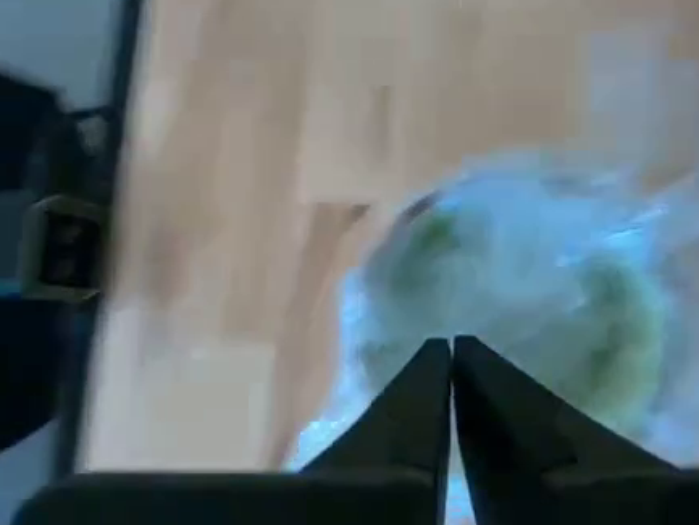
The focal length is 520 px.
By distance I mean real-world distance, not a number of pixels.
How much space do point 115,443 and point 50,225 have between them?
0.357ft

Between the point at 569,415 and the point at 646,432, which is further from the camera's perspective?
the point at 646,432

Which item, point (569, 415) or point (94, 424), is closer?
point (569, 415)

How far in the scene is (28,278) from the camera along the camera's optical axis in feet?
0.83

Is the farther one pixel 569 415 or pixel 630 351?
pixel 630 351

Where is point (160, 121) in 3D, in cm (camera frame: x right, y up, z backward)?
(-10.2, 7.7, -30.2)

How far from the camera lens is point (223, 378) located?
0.26m

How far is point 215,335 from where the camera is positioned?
269 mm

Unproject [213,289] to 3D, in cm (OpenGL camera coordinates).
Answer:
(-6.8, -1.4, -27.8)

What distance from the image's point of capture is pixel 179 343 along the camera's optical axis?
0.27m

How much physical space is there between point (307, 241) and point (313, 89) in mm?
80

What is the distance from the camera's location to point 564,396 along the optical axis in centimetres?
22.1

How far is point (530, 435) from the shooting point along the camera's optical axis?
0.206ft

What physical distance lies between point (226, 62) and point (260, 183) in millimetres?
72

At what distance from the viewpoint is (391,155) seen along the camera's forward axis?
0.26 meters

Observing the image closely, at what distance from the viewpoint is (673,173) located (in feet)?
0.73

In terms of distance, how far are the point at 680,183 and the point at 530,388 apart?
199 millimetres
